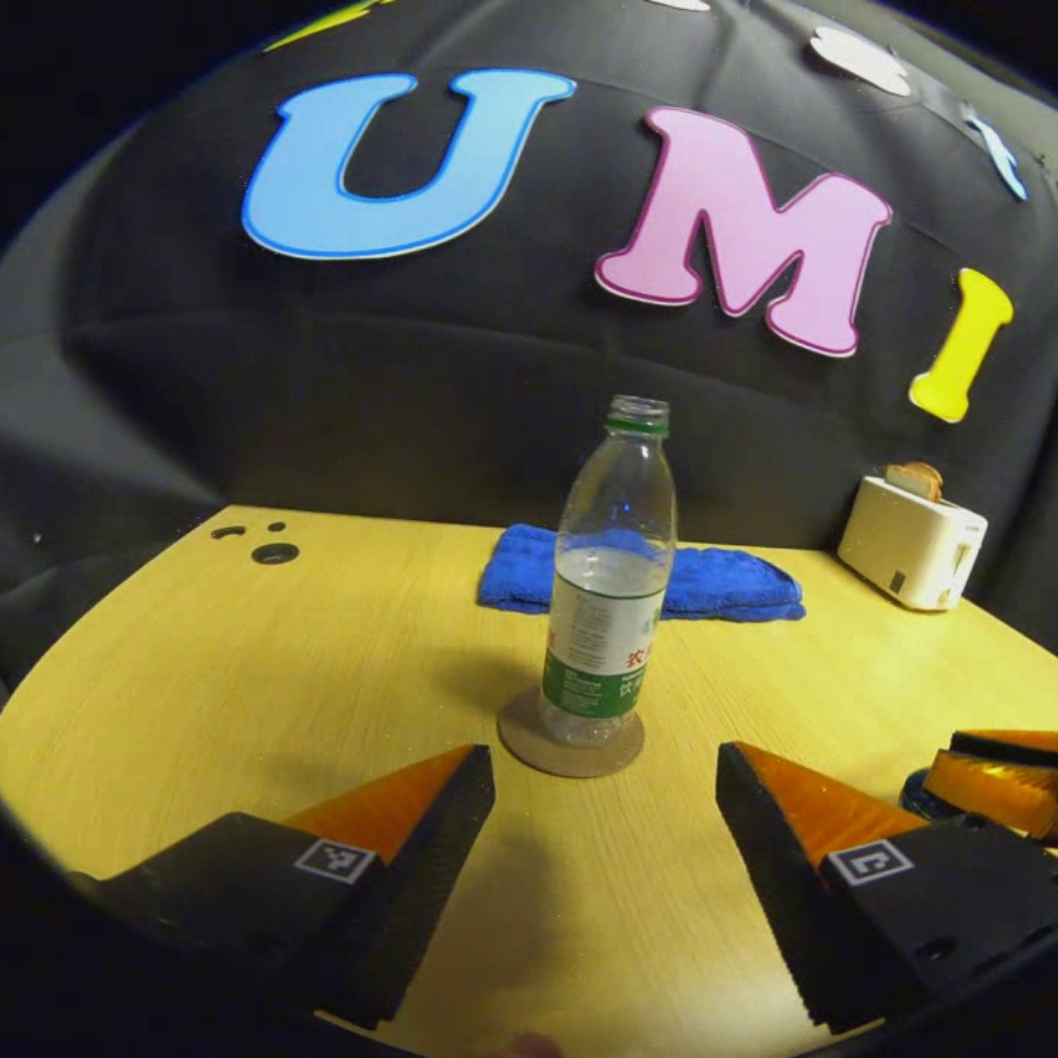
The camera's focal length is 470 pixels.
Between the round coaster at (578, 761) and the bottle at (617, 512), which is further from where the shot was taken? The round coaster.
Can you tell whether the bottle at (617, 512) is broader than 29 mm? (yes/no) Yes.
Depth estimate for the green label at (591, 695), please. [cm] 21.6 cm.
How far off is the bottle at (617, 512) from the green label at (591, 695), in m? 0.103 m.
